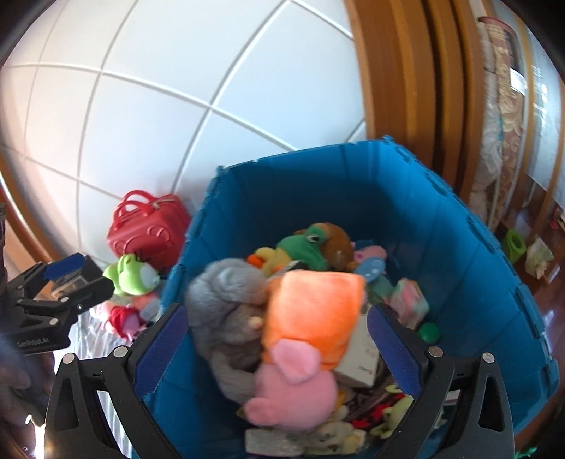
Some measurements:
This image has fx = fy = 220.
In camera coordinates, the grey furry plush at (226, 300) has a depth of 21.7cm.
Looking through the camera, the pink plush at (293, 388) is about 16.1cm away.
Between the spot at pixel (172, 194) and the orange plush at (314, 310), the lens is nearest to the orange plush at (314, 310).
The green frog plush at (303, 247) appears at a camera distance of 38.4cm.
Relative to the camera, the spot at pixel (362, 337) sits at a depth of 24.4cm.
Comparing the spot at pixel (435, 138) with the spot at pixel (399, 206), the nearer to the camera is the spot at pixel (399, 206).
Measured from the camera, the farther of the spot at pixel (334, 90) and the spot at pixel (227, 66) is the spot at pixel (334, 90).
